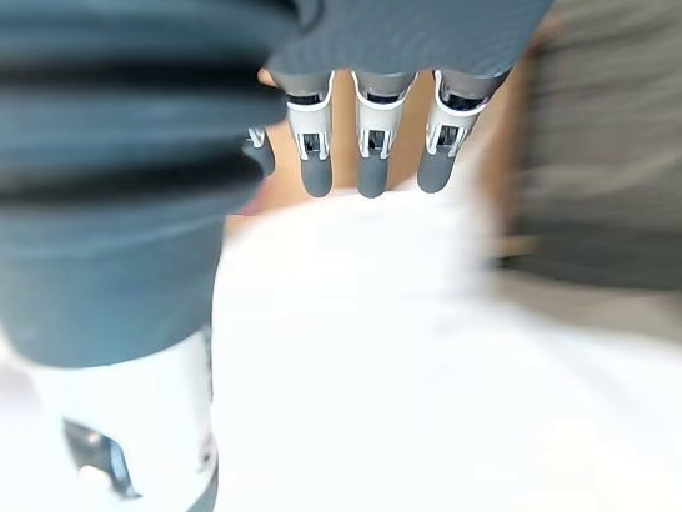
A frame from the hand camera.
Operator: how far away is point [111, 44] from the camera in this shot
Robot: ~4.3 centimeters.
Operator: What's the camera's distance to point [325, 63]?
Robot: ~6.9 centimeters.
Operator: In three-dimensional space, how far apart are point [465, 103] and point [325, 63]?
Robot: ~7.7 centimeters.
Operator: Which one is farther, camera-wise: point [442, 15] or point [457, 139]?
Robot: Point [457, 139].
Operator: the depth at point [177, 381]?
Robot: ~7.0 centimeters.
